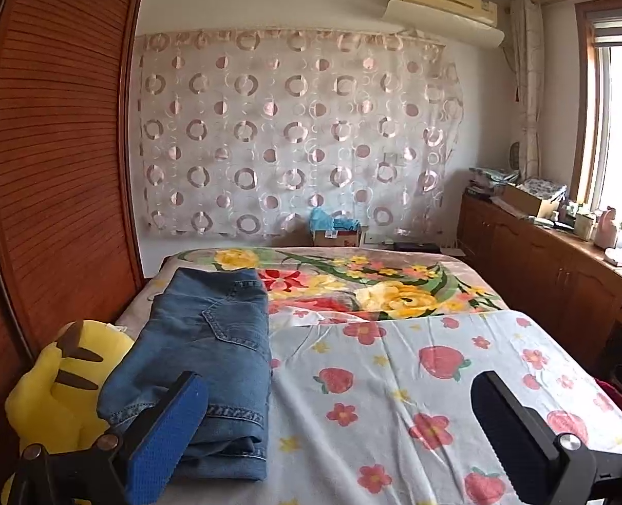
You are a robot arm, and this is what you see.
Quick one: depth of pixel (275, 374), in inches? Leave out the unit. 15.3
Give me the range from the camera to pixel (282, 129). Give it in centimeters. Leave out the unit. 189.7
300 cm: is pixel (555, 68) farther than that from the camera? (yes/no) no
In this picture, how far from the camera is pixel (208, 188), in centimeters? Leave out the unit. 197.9
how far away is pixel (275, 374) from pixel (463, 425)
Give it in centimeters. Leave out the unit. 24.5
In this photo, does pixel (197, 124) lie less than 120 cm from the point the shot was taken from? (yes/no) no
